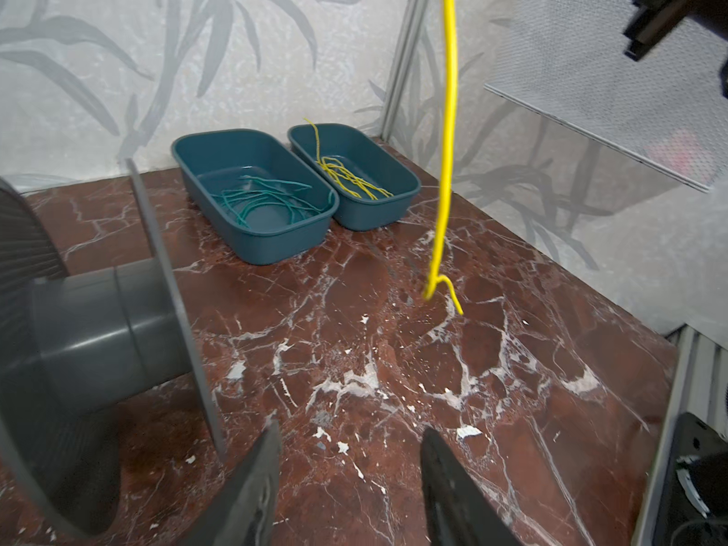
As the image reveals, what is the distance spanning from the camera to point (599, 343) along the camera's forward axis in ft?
1.526

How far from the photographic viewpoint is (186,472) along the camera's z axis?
238 millimetres

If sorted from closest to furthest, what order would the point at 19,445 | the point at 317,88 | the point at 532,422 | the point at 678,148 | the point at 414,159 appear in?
the point at 19,445
the point at 532,422
the point at 678,148
the point at 317,88
the point at 414,159

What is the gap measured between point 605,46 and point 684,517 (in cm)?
59.0

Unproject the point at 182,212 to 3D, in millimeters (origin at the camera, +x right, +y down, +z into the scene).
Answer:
(-265, -82, 434)

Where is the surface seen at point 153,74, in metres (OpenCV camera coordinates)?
(-0.317, -0.279, 0.445)

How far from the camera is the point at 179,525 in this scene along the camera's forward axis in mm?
217

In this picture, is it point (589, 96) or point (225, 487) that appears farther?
point (589, 96)

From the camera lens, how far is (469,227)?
60.0 centimetres

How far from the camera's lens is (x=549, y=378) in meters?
0.397

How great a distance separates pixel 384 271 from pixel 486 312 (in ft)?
0.513

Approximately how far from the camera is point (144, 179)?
0.462 meters

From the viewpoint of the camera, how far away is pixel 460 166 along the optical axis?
745 millimetres

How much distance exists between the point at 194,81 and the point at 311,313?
415 millimetres

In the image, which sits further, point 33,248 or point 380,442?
point 380,442

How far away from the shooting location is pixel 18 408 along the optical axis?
115mm

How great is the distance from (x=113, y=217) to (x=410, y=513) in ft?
1.563
